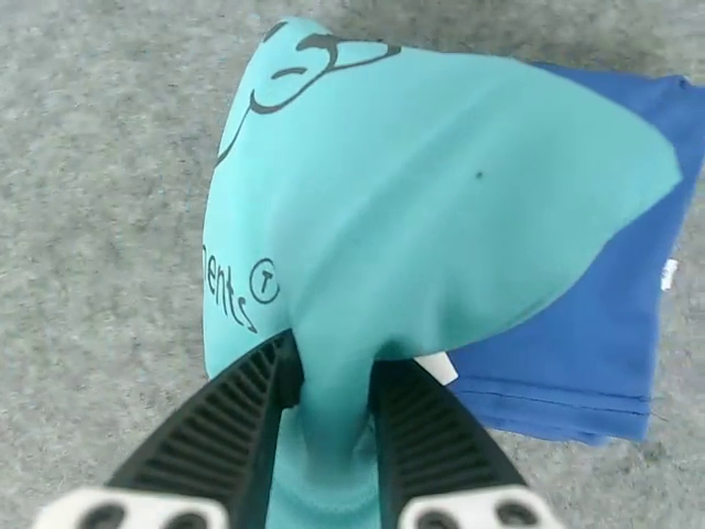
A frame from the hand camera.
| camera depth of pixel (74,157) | 27.1 cm |
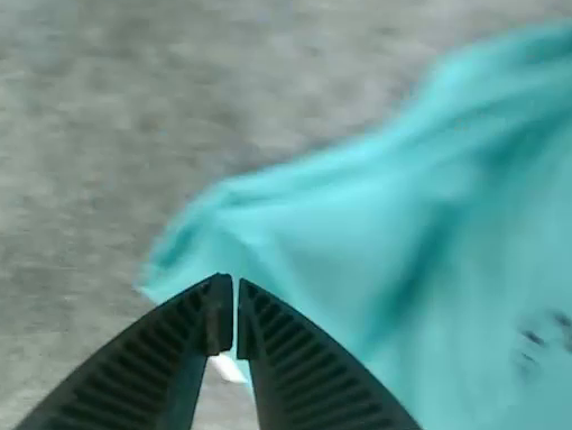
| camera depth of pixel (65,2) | 13.7 cm |
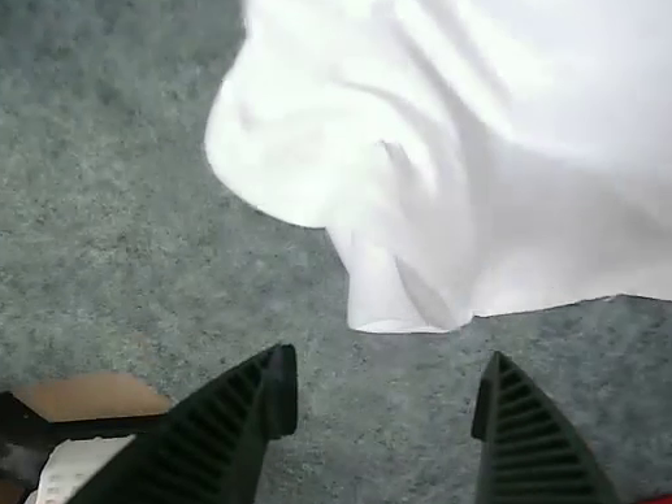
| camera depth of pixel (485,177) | 19.3 cm |
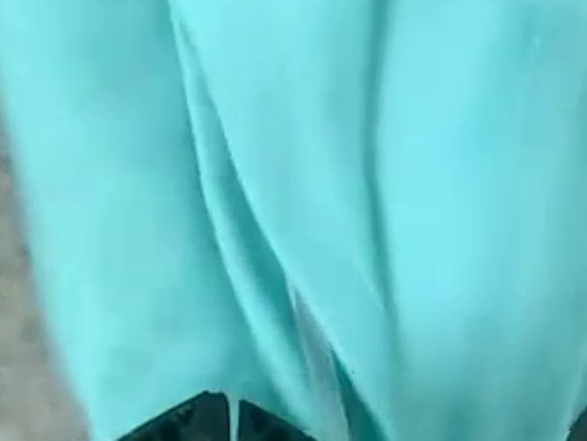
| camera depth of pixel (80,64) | 13.0 cm |
